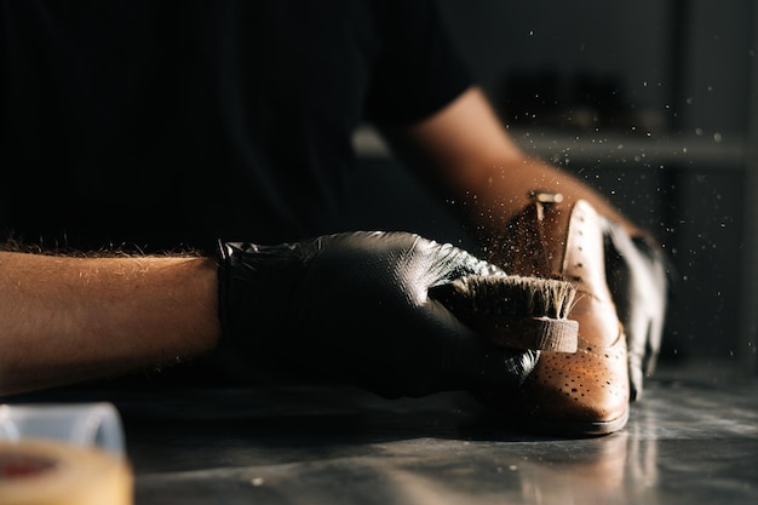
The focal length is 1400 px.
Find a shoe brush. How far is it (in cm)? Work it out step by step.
Location: (515, 310)
Edges: (430, 290), (578, 325)
Apparent size = sqrt((578 - 430)**2 + (325 - 290)**2) = 152 px
True size ~ 9.5 cm
Distance from the camera = focal length * true size / apparent size = 1400 * 9.5 / 152 = 87.5 cm
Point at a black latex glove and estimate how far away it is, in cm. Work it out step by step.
Location: (360, 314)
Edges: (219, 280), (537, 355)
Apparent size = sqrt((537 - 219)**2 + (355 - 280)**2) = 327 px
True size ~ 20.6 cm
Distance from the camera = focal length * true size / apparent size = 1400 * 20.6 / 327 = 88.2 cm
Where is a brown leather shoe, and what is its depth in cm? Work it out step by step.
Location: (601, 330)
Edges: (555, 204), (581, 434)
Apparent size = sqrt((581 - 555)**2 + (434 - 204)**2) = 231 px
True size ~ 15.8 cm
Distance from the camera = focal length * true size / apparent size = 1400 * 15.8 / 231 = 95.8 cm
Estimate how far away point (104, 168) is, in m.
1.271
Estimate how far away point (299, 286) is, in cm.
88.4
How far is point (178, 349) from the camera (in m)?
0.966
